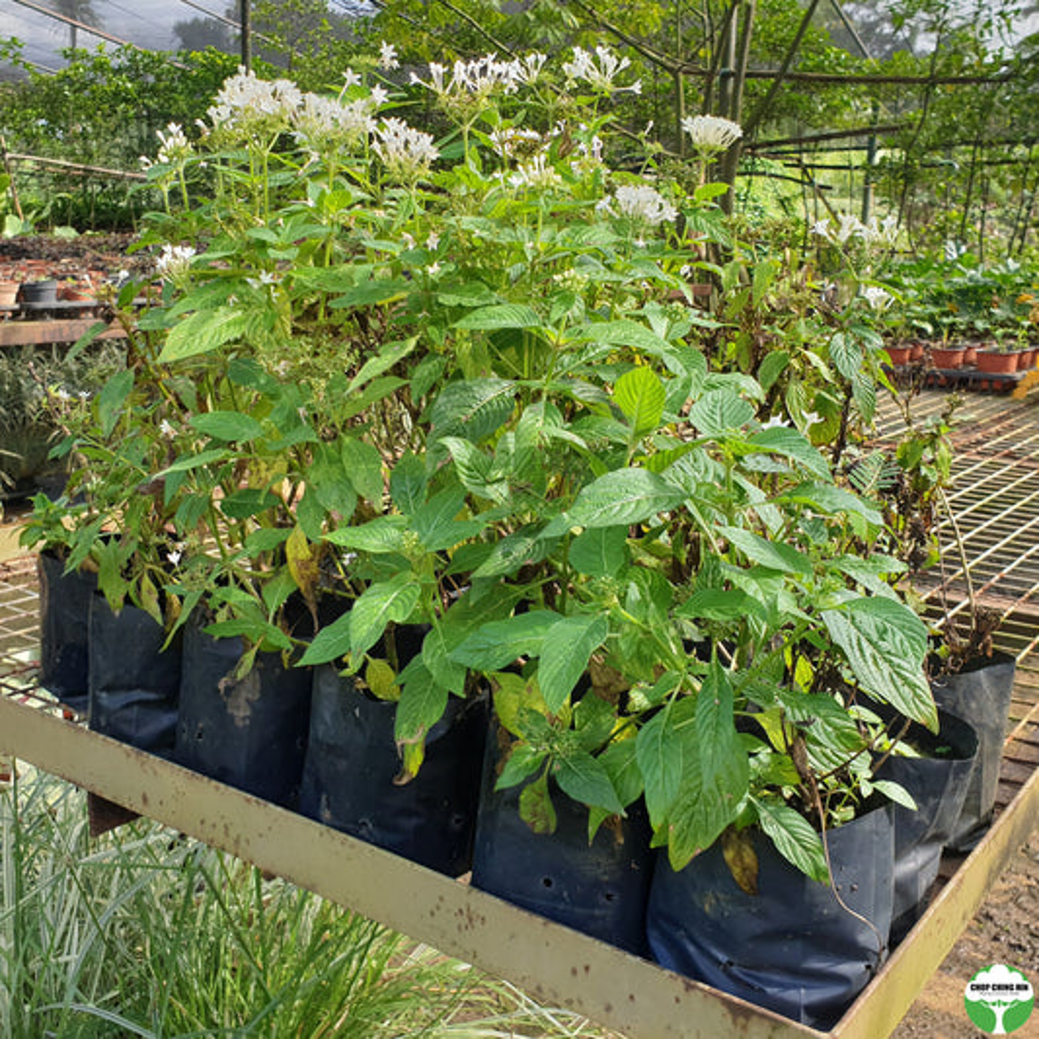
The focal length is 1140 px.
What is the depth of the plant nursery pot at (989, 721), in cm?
131.4
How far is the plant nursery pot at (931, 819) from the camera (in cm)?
109.5
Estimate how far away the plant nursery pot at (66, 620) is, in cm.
164.6
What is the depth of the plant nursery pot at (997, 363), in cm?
618.8
